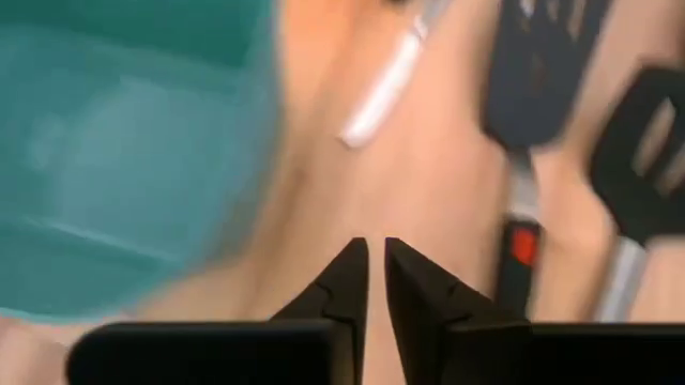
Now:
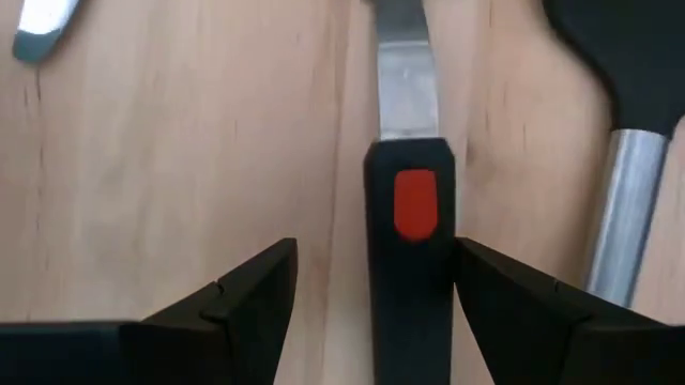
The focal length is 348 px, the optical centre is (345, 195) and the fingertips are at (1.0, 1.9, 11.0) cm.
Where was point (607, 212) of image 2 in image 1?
[611, 275]
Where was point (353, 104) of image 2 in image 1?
[490, 201]
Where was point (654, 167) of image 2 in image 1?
[636, 259]
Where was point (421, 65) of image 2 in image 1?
[530, 188]
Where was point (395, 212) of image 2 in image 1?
[514, 247]
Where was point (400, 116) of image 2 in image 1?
[520, 207]
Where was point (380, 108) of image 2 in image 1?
[509, 202]
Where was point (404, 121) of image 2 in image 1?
[522, 210]
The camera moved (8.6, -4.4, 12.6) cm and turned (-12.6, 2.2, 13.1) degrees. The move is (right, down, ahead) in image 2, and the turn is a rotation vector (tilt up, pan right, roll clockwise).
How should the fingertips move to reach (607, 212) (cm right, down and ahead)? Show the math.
Same point in image 1: (611, 275)
Lens distortion: small
Without the rotation = (611, 275) rotated by (12.6, -2.2, -13.1) degrees = (591, 138)
Shift in y = 138 - 212 = -74 px
Pixels from centre = 138 - 195 = -57 px
Depth = (focal length × move down - pixels from centre × move ahead) / shift = (348 × (-4.4) - (-57) × 12.6) / (-74) = (-1531.2 - (-718.2)) / (-74) = -813 / (-74) = 11.0 cm
Right of the camera = (x - centre x) × depth / focal length = (607 - 345) × 11.0 / 348 = 8.3 cm
Down from the camera = (y - centre y) × depth / focal length = (212 - 195) × 11.0 / 348 = 0.5 cm
Offset = (right, down, depth) - fingertips = (8.3, 0.5, 11.0) - (1.0, 1.9, 11.0) = (7.3, -1.4, 0.0) cm
Would closing now pinch that exact spot? no
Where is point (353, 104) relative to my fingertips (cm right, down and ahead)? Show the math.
Same point in image 1: (490, 201)
Lens distortion: small
Without the rotation = (490, 201) rotated by (12.6, -2.2, -13.1) degrees = (468, 92)
Shift in x = 468 - 353 = 115 px
Pixels from centre = 468 - 345 = 123 px
Depth = (focal length × move right - pixels from centre × move ahead) / shift = (348 × 8.6 - 123 × 12.6) / 115 = (2992.8 - 1549.8) / 115 = 1443 / 115 = 12.5 cm
Right of the camera = (x - centre x) × depth / focal length = (353 - 345) × 12.5 / 348 = 0.3 cm
Down from the camera = (y - centre y) × depth / focal length = (104 - 195) × 12.5 / 348 = -3.3 cm
Offset = (right, down, depth) - fingertips = (0.3, -3.3, 12.5) - (1.0, 1.9, 11.0) = (-0.7, -5.2, 1.5) cm
Would closing now pinch that exact spot? no
